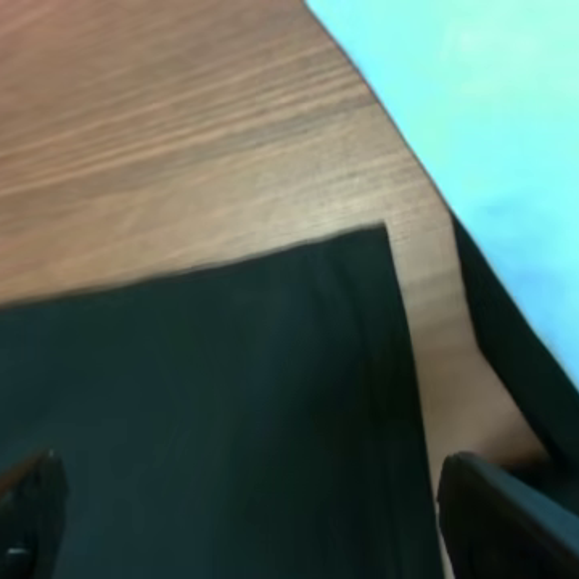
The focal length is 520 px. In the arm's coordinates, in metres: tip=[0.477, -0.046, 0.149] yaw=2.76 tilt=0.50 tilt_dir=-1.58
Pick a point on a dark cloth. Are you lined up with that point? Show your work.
Dark cloth: pixel (211, 385)
Going straight down, the gripper lands at: (314, 373)
Gap right in the picture ≈ -0.050 m
Gap up in the picture ≈ -0.007 m
Picture right, in the arm's axes = (cos(yaw), sin(yaw)) = (cos(2.76), sin(2.76)) = (-0.928, 0.372)
Picture up, in the arm's axes = (-sin(yaw), cos(yaw)) = (-0.372, -0.928)
Move = gap right · picture right + gap up · picture up = -0.050 · (-0.928, 0.372) + (-0.007) · (-0.372, -0.928) = (0.049, -0.012) m
Target = tip + move = (0.477, -0.046) + (0.049, -0.012) = (0.526, -0.058) m
Length of the move = √(0.049² + (-0.012)²) = 0.050 m
Lined up (within 0.02 m)? 0.050 ≥ 0.02, so no
